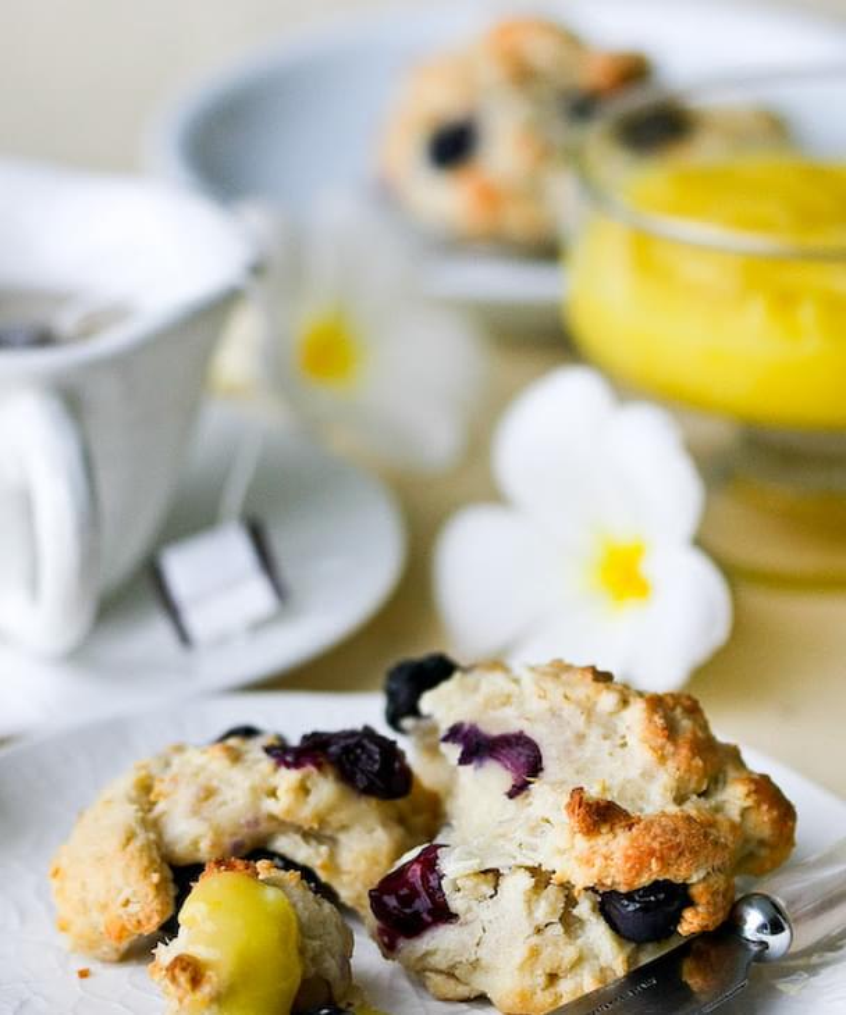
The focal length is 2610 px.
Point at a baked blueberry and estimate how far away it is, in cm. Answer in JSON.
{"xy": [352, 759], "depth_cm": 40.4}
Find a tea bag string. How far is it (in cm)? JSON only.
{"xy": [241, 473], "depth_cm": 55.8}
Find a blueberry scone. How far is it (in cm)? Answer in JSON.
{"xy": [237, 816], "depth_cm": 39.7}
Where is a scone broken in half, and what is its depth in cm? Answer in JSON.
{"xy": [567, 832], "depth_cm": 38.1}
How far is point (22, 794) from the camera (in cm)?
42.2
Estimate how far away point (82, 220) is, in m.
0.536
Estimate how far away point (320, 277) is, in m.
0.589
